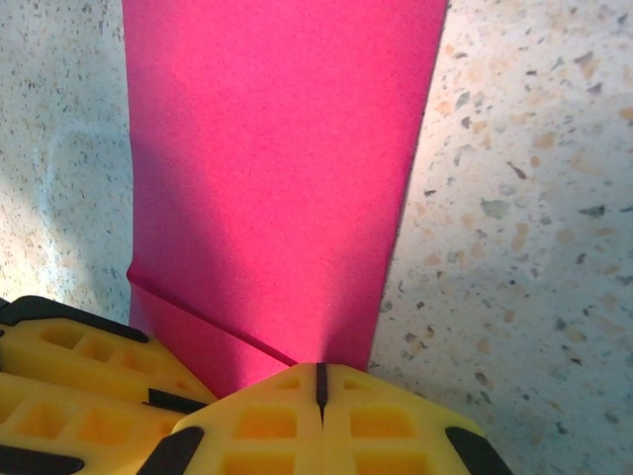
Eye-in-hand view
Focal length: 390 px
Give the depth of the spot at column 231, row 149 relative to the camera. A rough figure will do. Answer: 10 cm
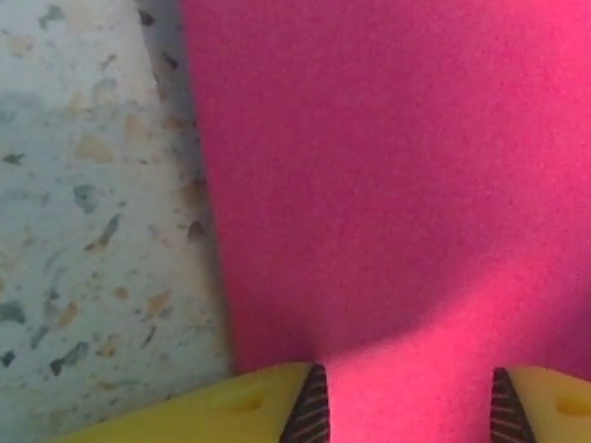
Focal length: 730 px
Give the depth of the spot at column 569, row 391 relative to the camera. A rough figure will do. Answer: 8 cm
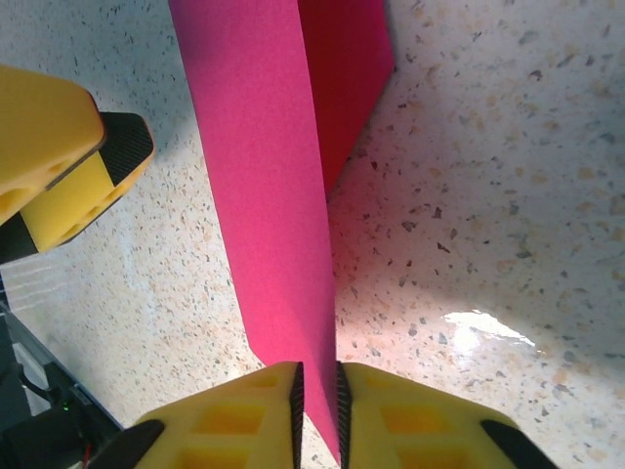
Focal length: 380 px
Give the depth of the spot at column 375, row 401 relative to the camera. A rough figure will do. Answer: 7 cm
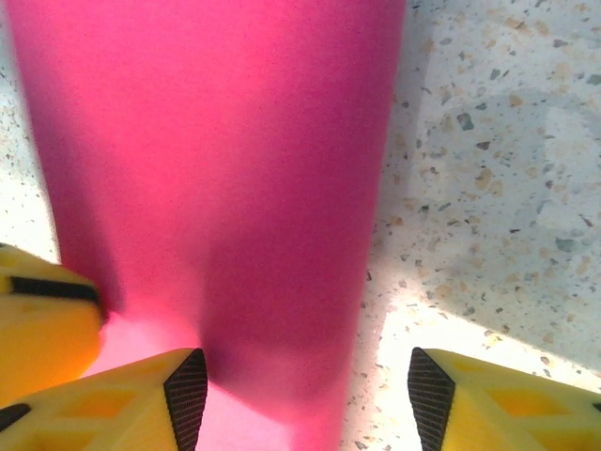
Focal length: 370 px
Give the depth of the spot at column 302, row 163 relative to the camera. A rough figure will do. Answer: 8 cm
